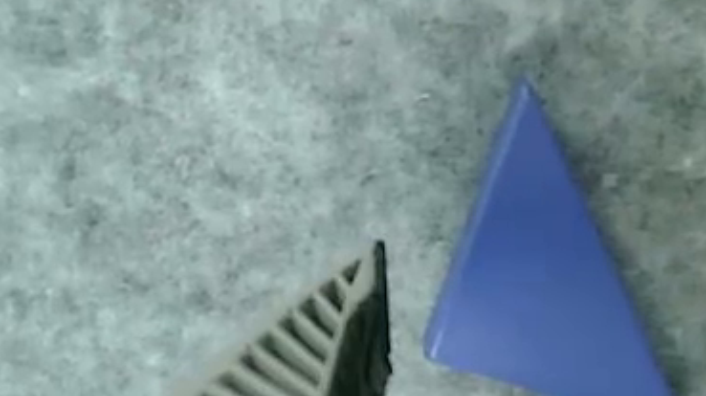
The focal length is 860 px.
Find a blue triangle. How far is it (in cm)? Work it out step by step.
Pixel: (532, 312)
Opposite edges: (425, 338), (610, 254)
Size in pixels = √((610 − 425)² + (338 − 254)²) = 203 px
Physical size ≈ 3.4 cm
Distance = focal length × physical size ÷ size in pixels = 860 × 3.4 ÷ 203 = 14.4 cm
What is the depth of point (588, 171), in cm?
14.7
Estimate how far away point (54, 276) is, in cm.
14.7
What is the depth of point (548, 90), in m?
0.144
